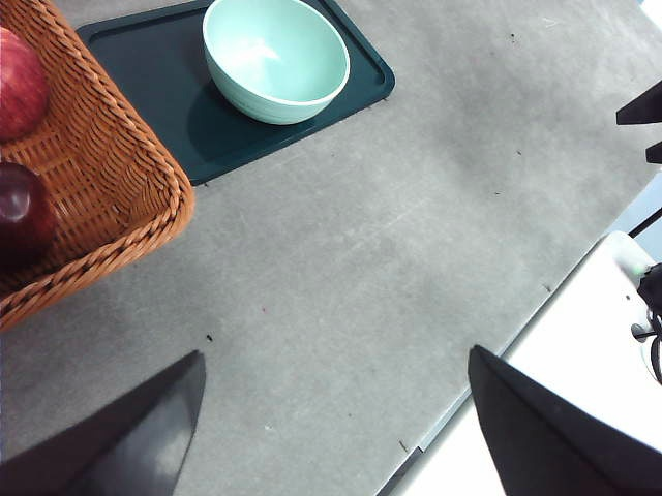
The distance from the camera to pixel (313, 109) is 0.376 metres.
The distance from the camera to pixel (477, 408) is 0.115 metres.
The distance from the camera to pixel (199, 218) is 0.357 metres.
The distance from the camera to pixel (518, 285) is 0.446 metres.
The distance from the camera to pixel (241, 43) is 0.422 metres.
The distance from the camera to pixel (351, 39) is 0.499 metres.
